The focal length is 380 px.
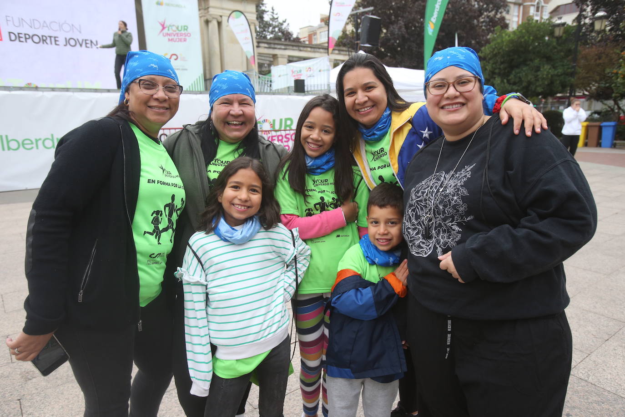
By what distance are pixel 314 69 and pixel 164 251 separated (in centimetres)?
1209

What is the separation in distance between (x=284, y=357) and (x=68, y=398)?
1650mm

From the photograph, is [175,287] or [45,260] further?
[175,287]

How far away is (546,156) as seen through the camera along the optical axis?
130 centimetres

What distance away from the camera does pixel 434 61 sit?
1618 millimetres

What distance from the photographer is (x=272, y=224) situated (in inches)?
76.0

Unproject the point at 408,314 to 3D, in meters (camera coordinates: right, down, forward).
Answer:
(0.45, 0.50, 1.79)

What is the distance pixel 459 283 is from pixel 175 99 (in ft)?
5.07

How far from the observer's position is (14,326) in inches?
132

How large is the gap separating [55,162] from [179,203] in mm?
563

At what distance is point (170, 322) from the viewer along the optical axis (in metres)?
1.96

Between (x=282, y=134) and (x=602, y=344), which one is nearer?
(x=602, y=344)

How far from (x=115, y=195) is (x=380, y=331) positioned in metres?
1.37

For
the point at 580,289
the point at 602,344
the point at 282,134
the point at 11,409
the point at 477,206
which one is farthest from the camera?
the point at 282,134

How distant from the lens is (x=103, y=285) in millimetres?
1537

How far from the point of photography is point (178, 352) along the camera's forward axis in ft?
6.18

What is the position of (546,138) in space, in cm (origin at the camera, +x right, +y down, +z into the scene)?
(82, -25, 134)

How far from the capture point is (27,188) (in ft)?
25.6

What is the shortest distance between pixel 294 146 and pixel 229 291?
877 millimetres

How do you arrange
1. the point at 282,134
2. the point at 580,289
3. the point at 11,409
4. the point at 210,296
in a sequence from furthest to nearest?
the point at 282,134 → the point at 580,289 → the point at 11,409 → the point at 210,296

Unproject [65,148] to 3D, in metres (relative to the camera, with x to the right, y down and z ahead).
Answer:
(-0.95, -0.23, 1.47)

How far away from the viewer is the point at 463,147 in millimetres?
1540
